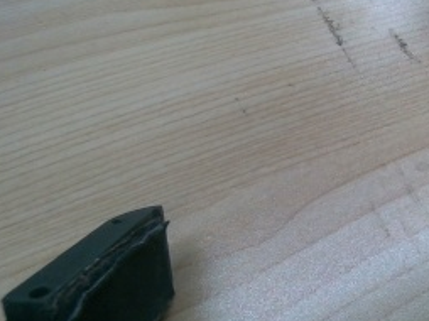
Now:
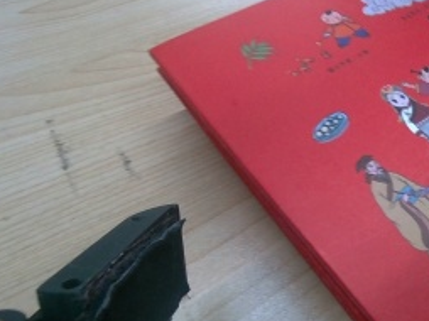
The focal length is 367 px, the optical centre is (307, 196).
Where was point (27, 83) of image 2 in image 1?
out of view
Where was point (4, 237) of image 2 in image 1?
[292, 102]
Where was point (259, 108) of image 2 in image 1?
out of view
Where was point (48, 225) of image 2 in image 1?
[334, 96]
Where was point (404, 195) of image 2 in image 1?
out of view
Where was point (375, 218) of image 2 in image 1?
out of view
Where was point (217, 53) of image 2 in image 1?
out of view
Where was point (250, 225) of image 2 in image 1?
out of view
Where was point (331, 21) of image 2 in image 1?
out of view
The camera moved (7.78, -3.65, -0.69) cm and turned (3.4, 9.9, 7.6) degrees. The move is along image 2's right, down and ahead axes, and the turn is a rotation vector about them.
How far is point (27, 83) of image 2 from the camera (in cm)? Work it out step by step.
Match in image 1: out of view, so can't triangulate
Depth ≈ 16.4 cm
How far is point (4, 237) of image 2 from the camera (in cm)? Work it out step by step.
Match in image 1: (292, 102)
Lens distortion: too large to triangulate
Depth ≈ 12.8 cm
